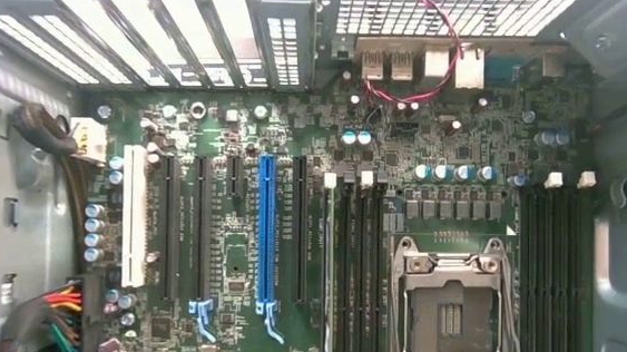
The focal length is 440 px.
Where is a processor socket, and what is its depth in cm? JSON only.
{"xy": [451, 332], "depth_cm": 27.7}
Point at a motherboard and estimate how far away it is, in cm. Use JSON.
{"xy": [330, 236], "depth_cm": 27.6}
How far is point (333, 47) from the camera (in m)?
0.256
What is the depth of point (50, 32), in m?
0.203
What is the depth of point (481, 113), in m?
0.282
